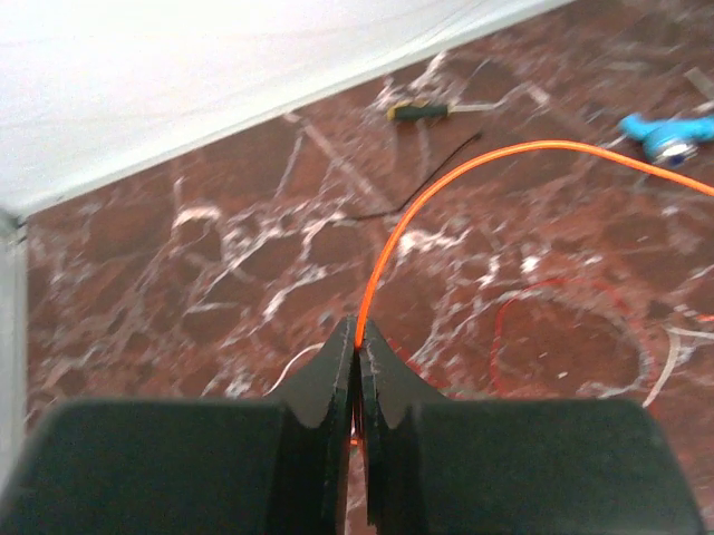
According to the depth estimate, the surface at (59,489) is 30 millimetres from the camera.
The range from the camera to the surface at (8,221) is 629 millimetres.
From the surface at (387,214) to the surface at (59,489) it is 514 millimetres.
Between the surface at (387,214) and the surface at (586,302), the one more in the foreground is the surface at (586,302).
